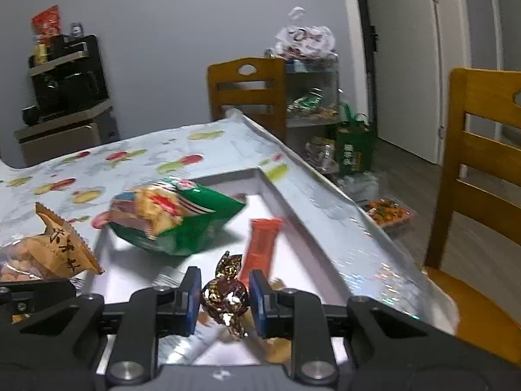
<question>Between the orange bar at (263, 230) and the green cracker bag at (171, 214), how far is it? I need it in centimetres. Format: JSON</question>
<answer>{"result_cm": 9.5}</answer>
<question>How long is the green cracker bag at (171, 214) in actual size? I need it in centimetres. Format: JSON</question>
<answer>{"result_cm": 11.7}</answer>
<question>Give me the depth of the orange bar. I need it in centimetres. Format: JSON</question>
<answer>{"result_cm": 32.3}</answer>
